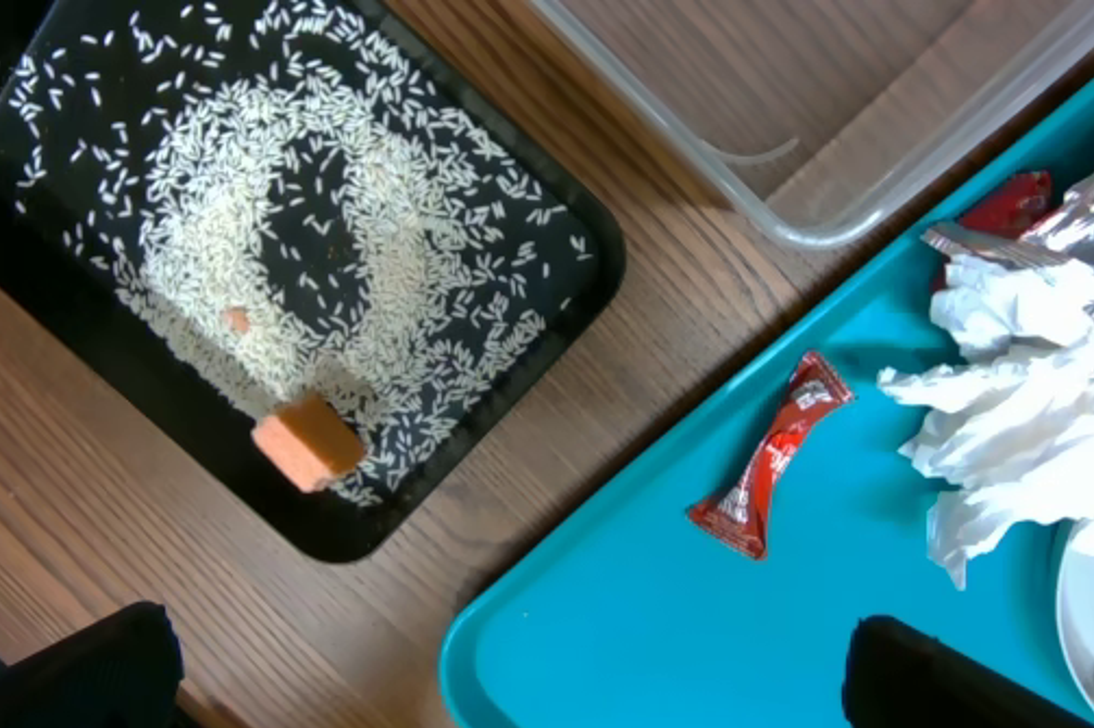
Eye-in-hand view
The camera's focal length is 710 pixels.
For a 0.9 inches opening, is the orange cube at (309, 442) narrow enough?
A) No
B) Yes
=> A)
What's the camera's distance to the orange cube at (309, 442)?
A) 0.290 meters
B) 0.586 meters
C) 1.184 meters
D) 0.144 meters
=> A)
